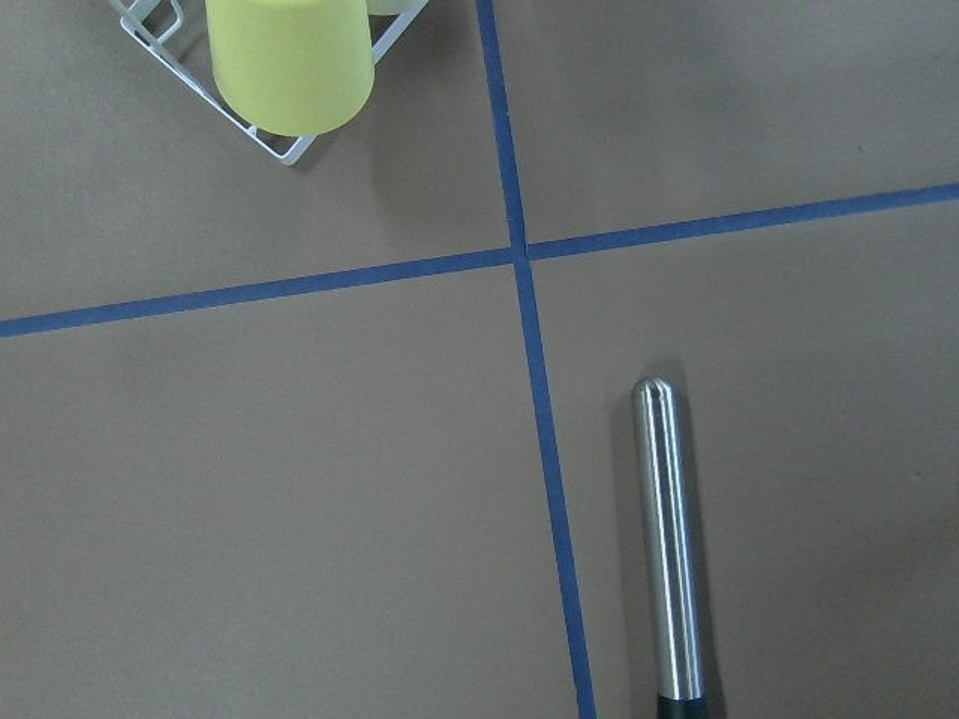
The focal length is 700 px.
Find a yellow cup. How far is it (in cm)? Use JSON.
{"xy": [291, 59], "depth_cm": 28.5}
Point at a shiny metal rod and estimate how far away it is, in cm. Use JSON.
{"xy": [654, 397], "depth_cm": 38.5}
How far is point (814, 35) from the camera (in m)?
0.407
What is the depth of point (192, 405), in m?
0.410
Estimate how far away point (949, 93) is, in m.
0.404
